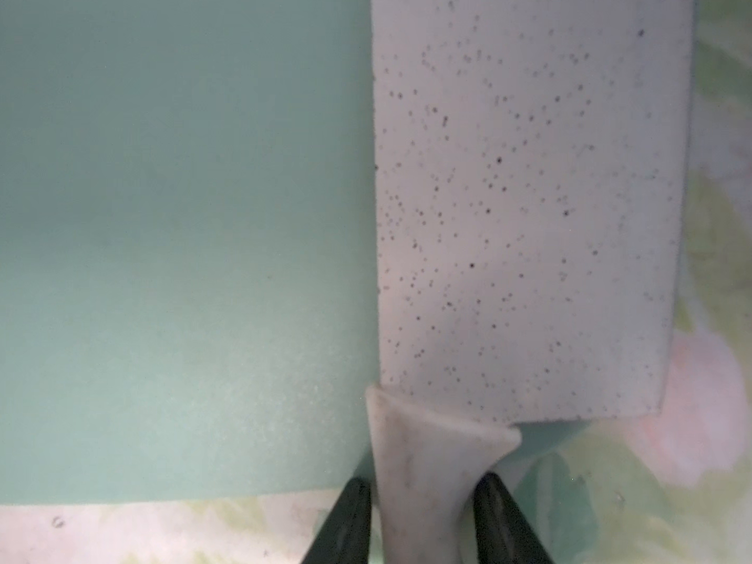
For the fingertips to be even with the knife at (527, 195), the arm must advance 22mm.
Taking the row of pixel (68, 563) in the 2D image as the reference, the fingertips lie above it.
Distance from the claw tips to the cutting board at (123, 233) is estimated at 101mm.
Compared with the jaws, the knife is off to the right.
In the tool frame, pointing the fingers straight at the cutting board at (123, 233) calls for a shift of 80mm left and 57mm up.
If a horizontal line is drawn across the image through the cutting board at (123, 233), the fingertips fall below it.
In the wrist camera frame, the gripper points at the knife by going up.
